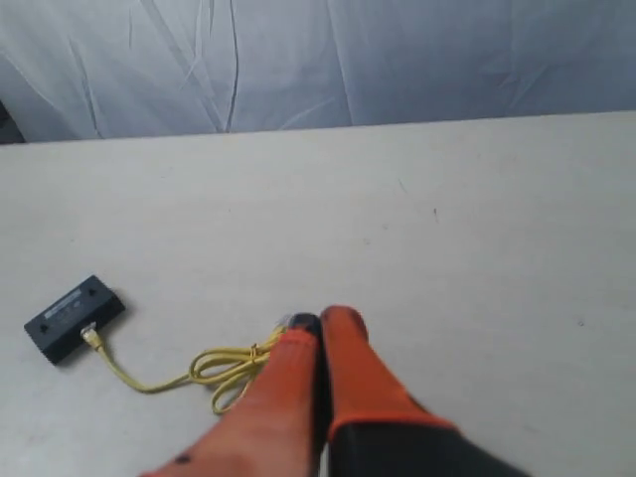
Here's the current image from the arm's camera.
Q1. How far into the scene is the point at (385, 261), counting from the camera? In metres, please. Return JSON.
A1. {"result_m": 0.500}

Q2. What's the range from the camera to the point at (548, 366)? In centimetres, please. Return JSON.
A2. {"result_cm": 38.3}

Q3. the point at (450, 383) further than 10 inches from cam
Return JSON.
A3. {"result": true}

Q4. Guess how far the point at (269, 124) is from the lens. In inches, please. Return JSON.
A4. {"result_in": 35.1}

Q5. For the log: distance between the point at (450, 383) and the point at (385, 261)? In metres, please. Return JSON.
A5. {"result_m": 0.145}

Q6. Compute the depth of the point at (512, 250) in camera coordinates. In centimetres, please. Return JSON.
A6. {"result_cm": 47.5}

